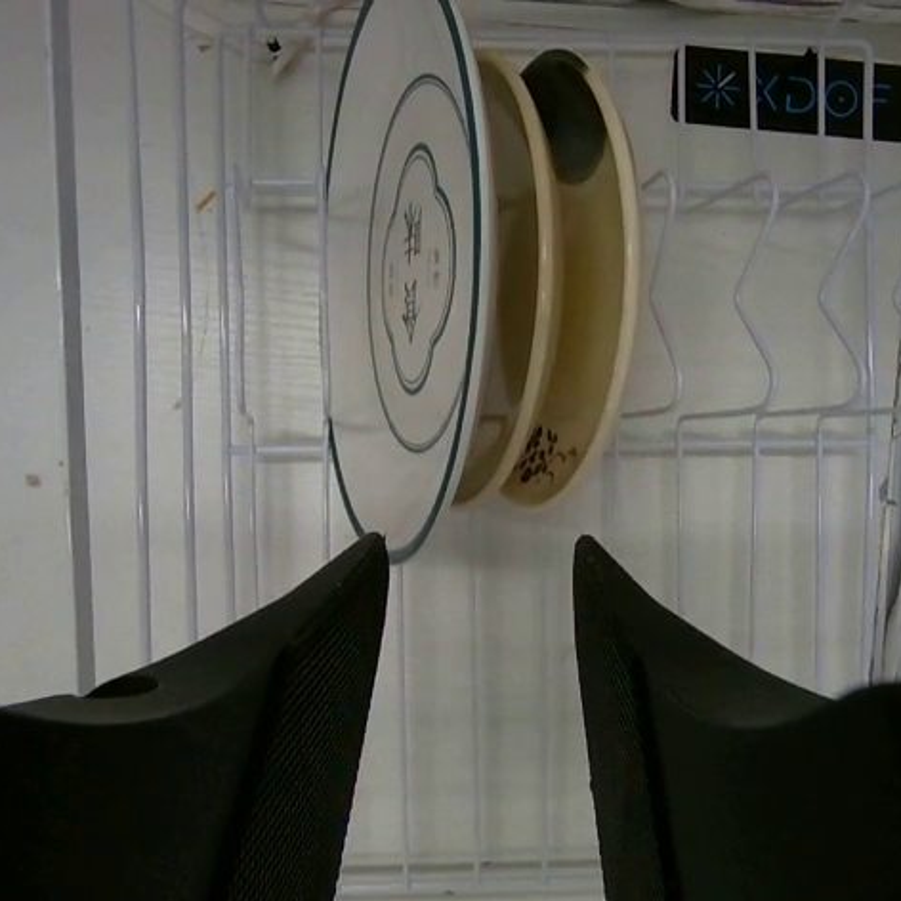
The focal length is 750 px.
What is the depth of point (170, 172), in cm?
32.5
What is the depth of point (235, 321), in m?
0.330
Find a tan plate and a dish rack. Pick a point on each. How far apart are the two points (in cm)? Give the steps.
Tan plate: at (518, 357), depth ≈ 20.5 cm
Dish rack: at (754, 491), depth ≈ 34.1 cm
Gap across the image ≈ 11.6 cm
Depth gap = 34.1 - 20.5 = 13.6 cm
Total distance = sqrt(gap across the image^2 + depth gap^2) = sqrt(11.6^2 + 13.6^2) = 17.9 cm
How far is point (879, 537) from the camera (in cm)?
34.7
